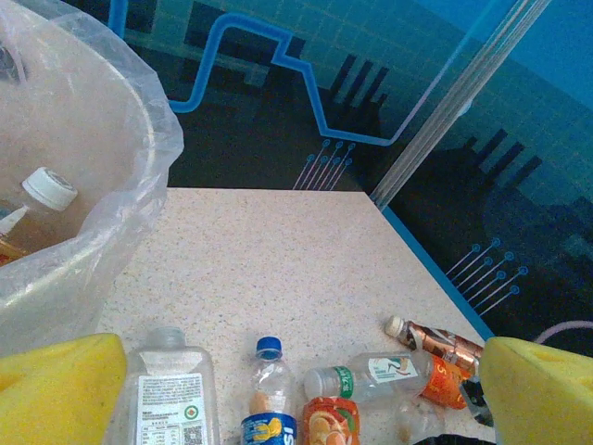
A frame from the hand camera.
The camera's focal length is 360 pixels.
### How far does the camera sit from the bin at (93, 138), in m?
0.234 metres

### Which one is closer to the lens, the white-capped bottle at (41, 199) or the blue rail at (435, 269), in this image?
the white-capped bottle

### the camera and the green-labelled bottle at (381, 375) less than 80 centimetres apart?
yes

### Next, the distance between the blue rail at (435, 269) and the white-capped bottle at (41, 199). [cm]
78.1 centimetres

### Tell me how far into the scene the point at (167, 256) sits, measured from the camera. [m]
0.507 metres

